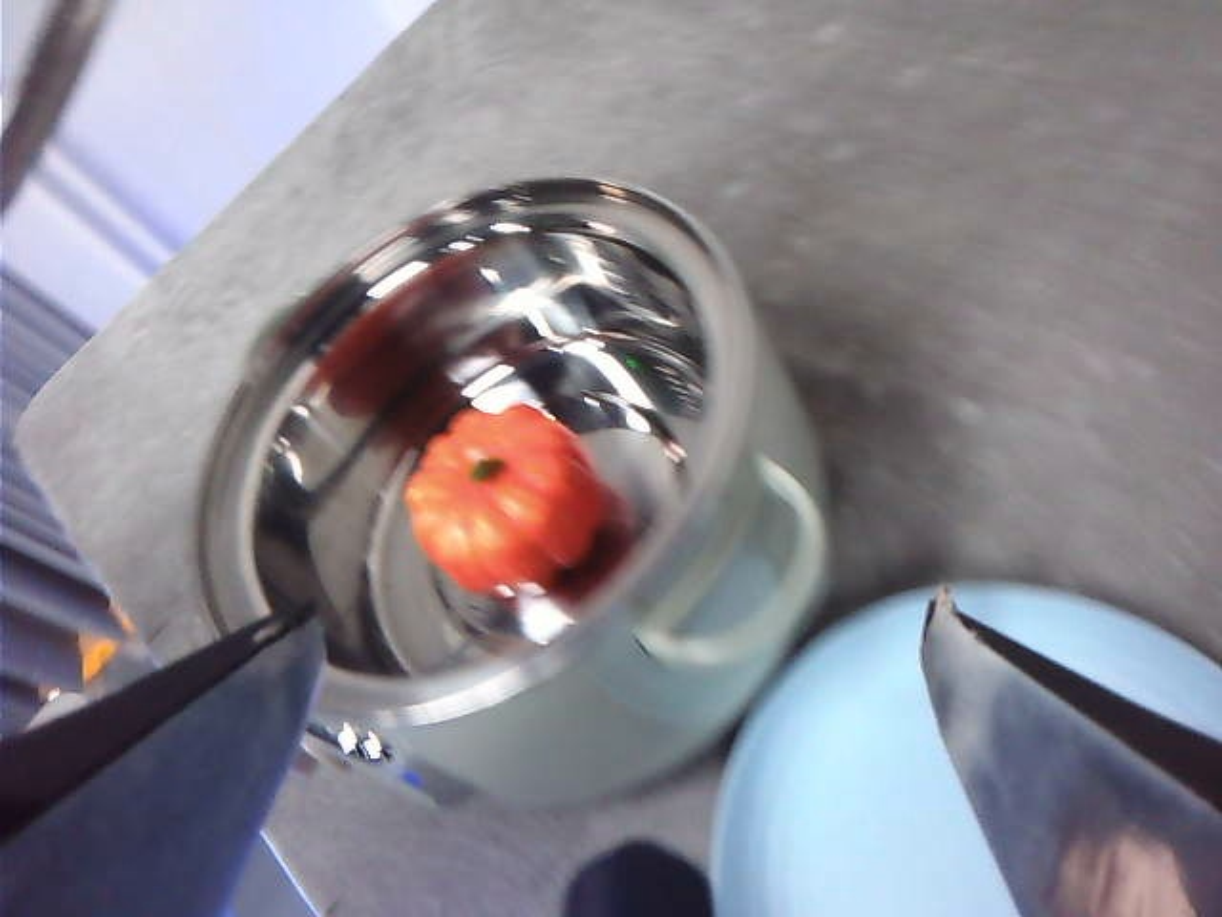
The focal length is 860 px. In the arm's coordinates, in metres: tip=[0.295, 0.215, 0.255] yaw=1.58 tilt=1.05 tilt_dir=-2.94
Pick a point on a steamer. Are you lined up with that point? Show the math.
Steamer: at (757, 554)
Spot straight below the gripper: (830, 904)
Gap right in the image ≈ 0.002 m
Gap up in the image ≈ 0.086 m
Image right, in the arm's axes = (cos(yaw), sin(yaw)) = (cos(1.58), sin(1.58)) = (-0.009, 1.000)
Image up, in the arm's axes = (-sin(yaw), cos(yaw)) = (-1.000, -0.009)
Move = gap right · image right + gap up · image up = 0.002 · (-0.009, 1.000) + 0.086 · (-1.000, -0.009) = (-0.086, 0.001) m
New position = tip + move = (0.295, 0.215) + (-0.086, 0.001) = (0.209, 0.216) m
Length of the move = √((-0.086)² + 0.001²) = 0.086 m
Lined up (within 0.02 m)? 0.086 ≥ 0.02, so no
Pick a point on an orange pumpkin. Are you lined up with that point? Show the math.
Orange pumpkin: at (499, 501)
Spot straight below the gripper: (830, 904)
Gap right in the image ≈ -0.097 m
Gap up in the image ≈ 0.130 m
Image right, in the arm's axes = (cos(yaw), sin(yaw)) = (cos(1.58), sin(1.58)) = (-0.009, 1.000)
Image up, in the arm's axes = (-sin(yaw), cos(yaw)) = (-1.000, -0.009)
Move = gap right · image right + gap up · image up = -0.097 · (-0.009, 1.000) + 0.130 · (-1.000, -0.009) = (-0.129, -0.098) m
New position = tip + move = (0.295, 0.215) + (-0.129, -0.098) = (0.166, 0.117) m
Length of the move = √((-0.129)² + (-0.098)²) = 0.162 m
Lined up (within 0.02 m)? 0.162 ≥ 0.02, so no
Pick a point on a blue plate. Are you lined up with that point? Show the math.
Blue plate: at (860, 803)
Spot straight below the gripper: (830, 904)
Gap right in the image ≈ 0.015 m
Gap up in the image ≈ 0.034 m
Image right, in the arm's axes = (cos(yaw), sin(yaw)) = (cos(1.58), sin(1.58)) = (-0.009, 1.000)
Image up, in the arm's axes = (-sin(yaw), cos(yaw)) = (-1.000, -0.009)
Move = gap right · image right + gap up · image up = 0.015 · (-0.009, 1.000) + 0.034 · (-1.000, -0.009) = (-0.034, 0.015) m
New position = tip + move = (0.295, 0.215) + (-0.034, 0.015) = (0.261, 0.230) m
Length of the move = √((-0.034)² + 0.015²) = 0.037 m
Lined up (within 0.02 m)? 0.037 ≥ 0.02, so no
